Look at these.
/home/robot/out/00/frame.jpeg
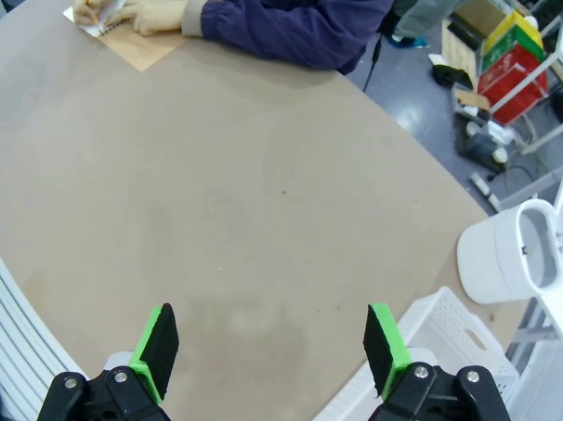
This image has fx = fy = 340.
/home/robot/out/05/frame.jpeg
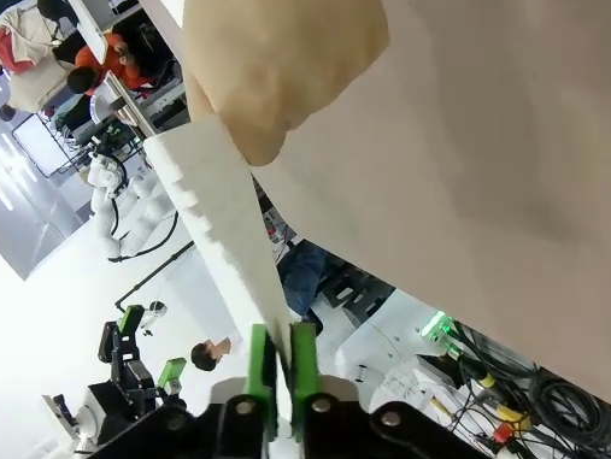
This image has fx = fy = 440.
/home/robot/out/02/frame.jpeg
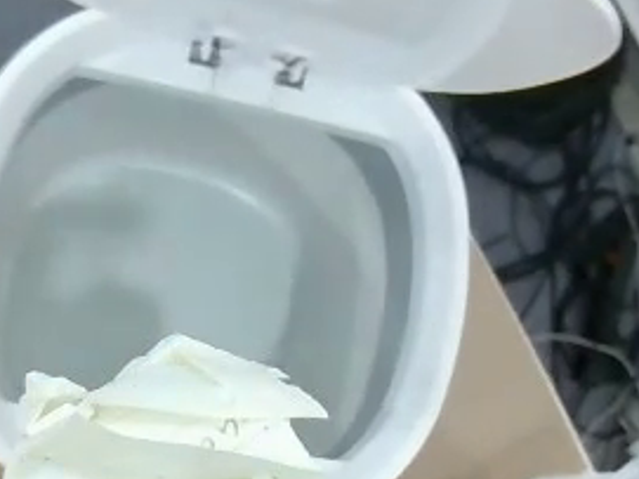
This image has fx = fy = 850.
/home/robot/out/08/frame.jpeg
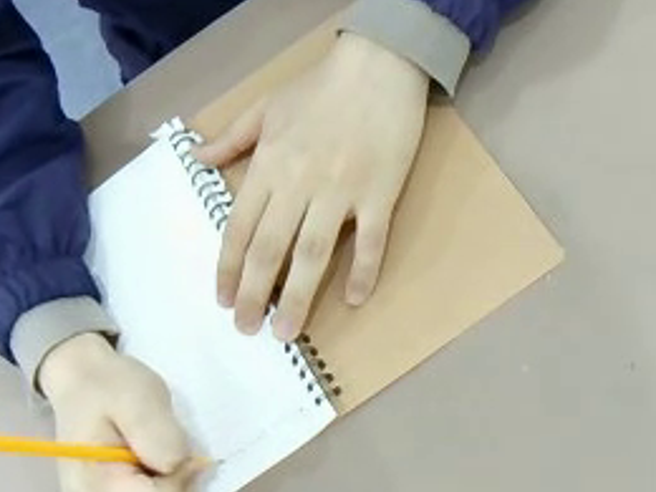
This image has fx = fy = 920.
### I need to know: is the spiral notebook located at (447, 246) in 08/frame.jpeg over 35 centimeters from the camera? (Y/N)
Y

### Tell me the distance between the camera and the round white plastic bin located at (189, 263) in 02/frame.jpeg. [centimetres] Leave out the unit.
30.4

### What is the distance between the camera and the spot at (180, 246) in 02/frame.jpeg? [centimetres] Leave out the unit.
30.2

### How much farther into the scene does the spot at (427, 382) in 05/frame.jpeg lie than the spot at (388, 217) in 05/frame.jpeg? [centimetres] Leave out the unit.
66.8

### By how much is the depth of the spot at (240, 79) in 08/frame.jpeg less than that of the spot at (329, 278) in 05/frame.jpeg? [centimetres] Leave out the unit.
314.4

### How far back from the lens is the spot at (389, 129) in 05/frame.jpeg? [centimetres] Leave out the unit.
36.1

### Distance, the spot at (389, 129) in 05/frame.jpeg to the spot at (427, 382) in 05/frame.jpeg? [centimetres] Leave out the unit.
98.4

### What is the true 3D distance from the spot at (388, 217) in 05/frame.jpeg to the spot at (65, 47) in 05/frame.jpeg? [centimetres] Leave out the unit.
359.6

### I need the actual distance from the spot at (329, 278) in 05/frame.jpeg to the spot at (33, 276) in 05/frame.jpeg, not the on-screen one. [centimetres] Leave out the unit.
257.2

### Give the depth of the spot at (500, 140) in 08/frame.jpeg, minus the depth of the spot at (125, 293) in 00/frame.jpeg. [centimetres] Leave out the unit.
9.8

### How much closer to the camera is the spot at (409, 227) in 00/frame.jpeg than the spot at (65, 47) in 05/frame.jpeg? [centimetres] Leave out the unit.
254.3

